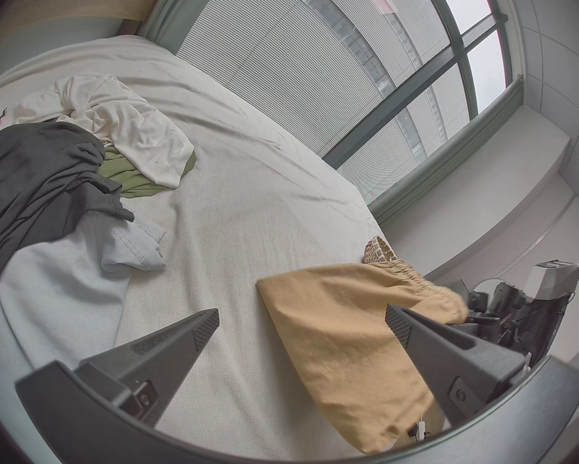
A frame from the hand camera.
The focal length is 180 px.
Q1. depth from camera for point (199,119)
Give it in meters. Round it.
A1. I'd estimate 0.39 m.

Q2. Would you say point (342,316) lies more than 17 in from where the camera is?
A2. No

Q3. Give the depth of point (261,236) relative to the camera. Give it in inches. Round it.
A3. About 13 in.

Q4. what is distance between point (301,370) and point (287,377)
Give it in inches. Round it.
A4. Around 2 in, point to point.

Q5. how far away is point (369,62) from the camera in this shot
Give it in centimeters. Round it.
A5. Somewhere near 84 cm.

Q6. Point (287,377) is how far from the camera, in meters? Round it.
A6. The camera is 0.21 m from point (287,377).

